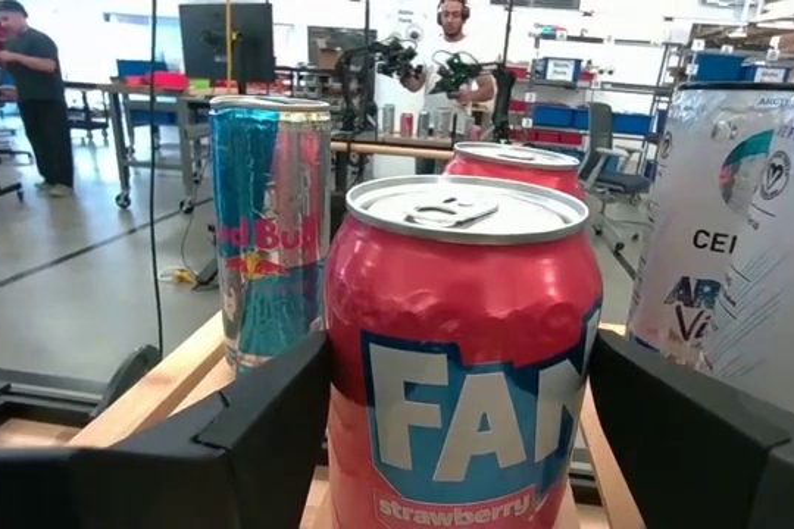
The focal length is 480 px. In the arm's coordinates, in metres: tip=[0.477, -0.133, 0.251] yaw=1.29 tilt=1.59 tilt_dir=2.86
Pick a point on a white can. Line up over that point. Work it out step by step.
White can: at (778, 234)
Spot straight below the gripper: (466, 348)
Offset right in the picture ≈ 0.068 m
Offset up in the picture ≈ 0.005 m
Picture right, in the arm's axes = (cos(yaw), sin(yaw)) = (cos(1.29), sin(1.29)) = (0.277, 0.961)
Picture up, in the arm's axes = (-sin(yaw), cos(yaw)) = (-0.961, 0.277)
Move = offset right × picture right + offset up × picture up = 0.068 × (0.277, 0.961) + 0.005 × (-0.961, 0.277) = (0.014, 0.067) m
Goal = tip + move = (0.477, -0.133) + (0.014, 0.067) = (0.491, -0.066) m
Distance to move = √(0.014² + 0.067²) = 0.068 m
Lined up to begin with (within 0.02 m)? 0.068 ≥ 0.02, so no
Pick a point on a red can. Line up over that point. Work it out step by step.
Red can: at (460, 353)
Spot straight below the gripper: (466, 348)
Offset right in the picture ≈ -0.003 m
Offset up in the picture ≈ -0.019 m
Picture right, in the arm's axes = (cos(yaw), sin(yaw)) = (cos(1.29), sin(1.29)) = (0.277, 0.961)
Picture up, in the arm's axes = (-sin(yaw), cos(yaw)) = (-0.961, 0.277)
Move = offset right × picture right + offset up × picture up = -0.003 × (0.277, 0.961) + (-0.019) × (-0.961, 0.277) = (0.017, -0.008) m
Goal = tip + move = (0.477, -0.133) + (0.017, -0.008) = (0.494, -0.141) m
Distance to move = √(0.017² + (-0.008)²) = 0.019 m
Lined up to begin with (within 0.02 m)? 0.019 < 0.02, so yes
